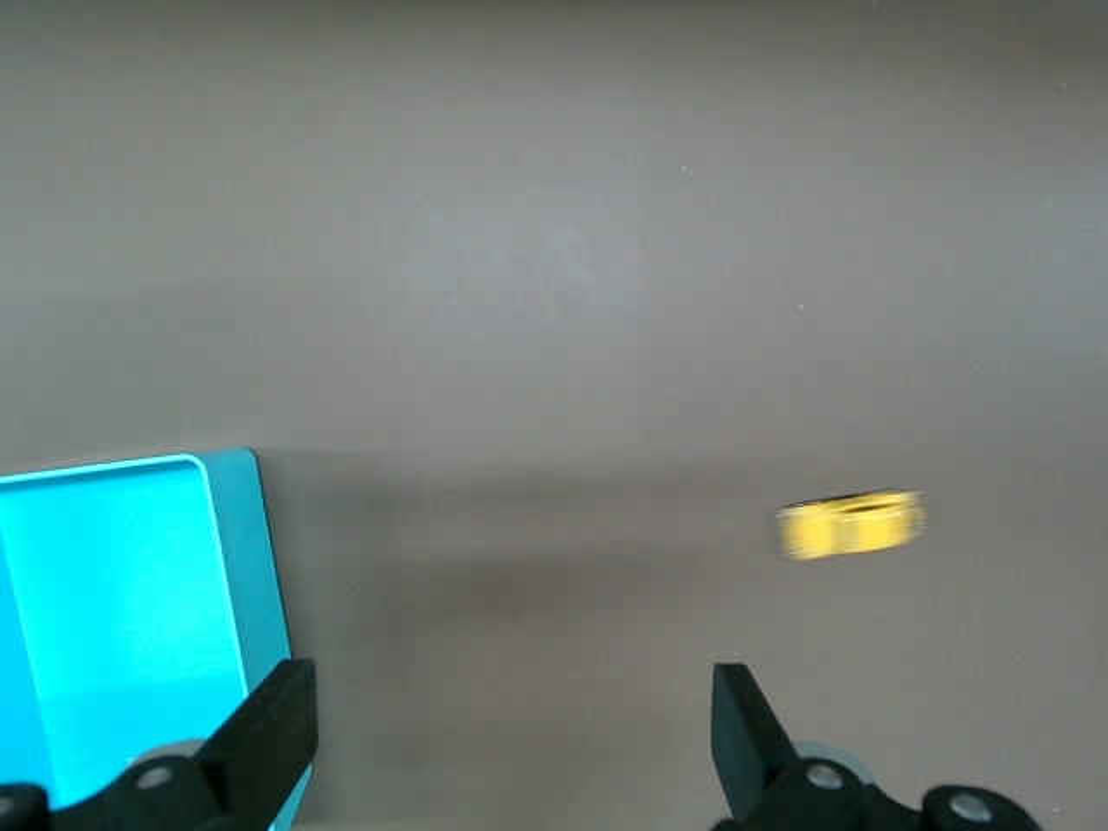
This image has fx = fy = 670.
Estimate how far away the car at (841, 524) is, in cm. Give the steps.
Real size ≈ 12.8 cm
Opposite edges: (780, 534), (922, 513)
Apparent size = √((922 - 780)² + (534 - 513)²) = 144 px
Distance from the camera = focal length × real size / apparent size = 670 × 12.8 / 144 = 59.6 cm
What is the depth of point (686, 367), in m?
0.573
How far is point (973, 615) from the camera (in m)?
0.603
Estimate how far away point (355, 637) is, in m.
0.589
